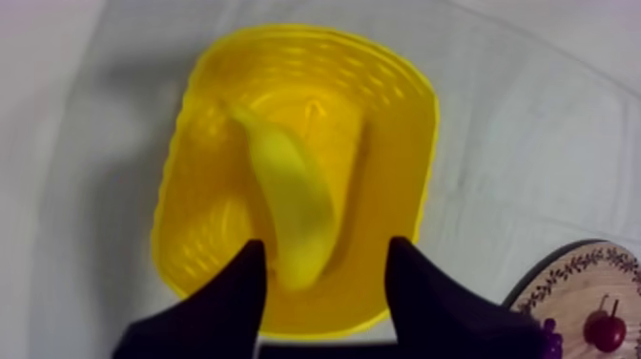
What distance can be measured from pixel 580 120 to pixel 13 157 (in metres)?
0.75

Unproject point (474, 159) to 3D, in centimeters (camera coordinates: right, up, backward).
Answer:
(17.1, 2.4, -38.3)

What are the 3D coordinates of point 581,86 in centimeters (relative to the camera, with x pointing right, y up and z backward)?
(35.0, 12.8, -39.1)

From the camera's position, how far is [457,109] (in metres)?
0.39

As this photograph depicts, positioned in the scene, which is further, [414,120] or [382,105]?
[382,105]

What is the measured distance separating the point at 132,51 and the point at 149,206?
18.8 cm

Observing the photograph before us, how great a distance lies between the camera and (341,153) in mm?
376

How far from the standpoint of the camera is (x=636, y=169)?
388 millimetres

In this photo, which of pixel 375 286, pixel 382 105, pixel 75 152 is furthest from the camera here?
pixel 75 152

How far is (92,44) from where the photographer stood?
37.8cm

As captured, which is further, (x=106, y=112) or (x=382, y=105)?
(x=106, y=112)

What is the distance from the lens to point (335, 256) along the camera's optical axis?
37.6 cm

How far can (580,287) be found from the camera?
370 millimetres

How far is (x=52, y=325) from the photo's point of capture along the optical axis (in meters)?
0.35

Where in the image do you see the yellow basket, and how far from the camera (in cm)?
[401, 124], 32.0 cm

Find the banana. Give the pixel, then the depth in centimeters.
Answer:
(290,205), 35.8 centimeters

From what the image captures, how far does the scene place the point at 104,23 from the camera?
0.38 m

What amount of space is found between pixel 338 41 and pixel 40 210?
1.318 feet

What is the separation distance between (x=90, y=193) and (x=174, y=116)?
0.14 metres
